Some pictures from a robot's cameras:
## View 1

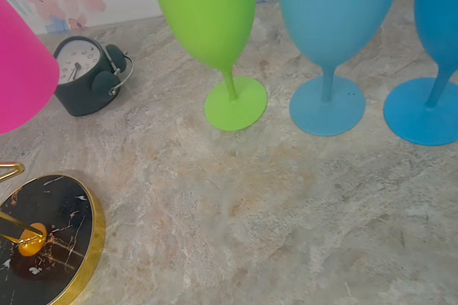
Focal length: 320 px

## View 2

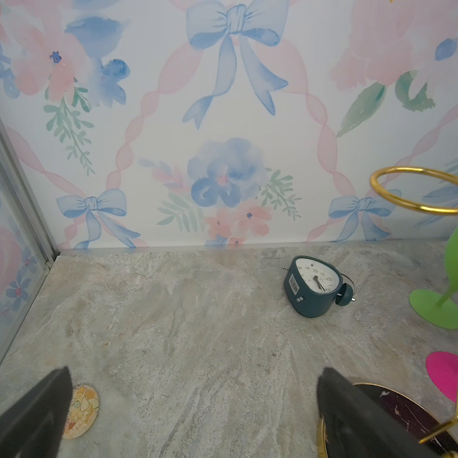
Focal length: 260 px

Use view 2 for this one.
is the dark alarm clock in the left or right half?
Right.
